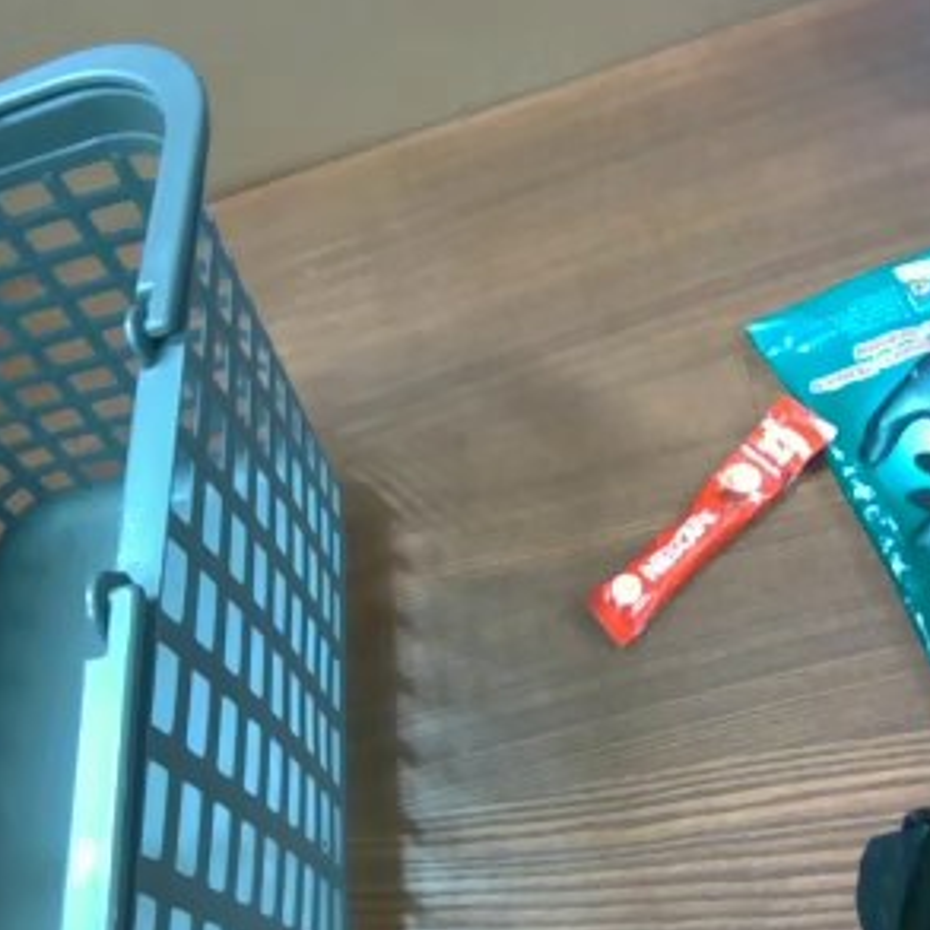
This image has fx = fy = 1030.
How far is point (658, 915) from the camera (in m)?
0.448
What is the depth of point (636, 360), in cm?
59.6
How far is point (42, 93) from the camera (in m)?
0.428
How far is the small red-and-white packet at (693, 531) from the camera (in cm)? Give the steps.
Physical size ≈ 15.4 cm
Endpoints: (602, 623), (813, 412)
Size in pixels = √((813 - 602)² + (623 - 412)²) = 298 px
Depth = focal length · physical size / size in pixels = 1030 · 15.4 / 298 = 53.2 cm
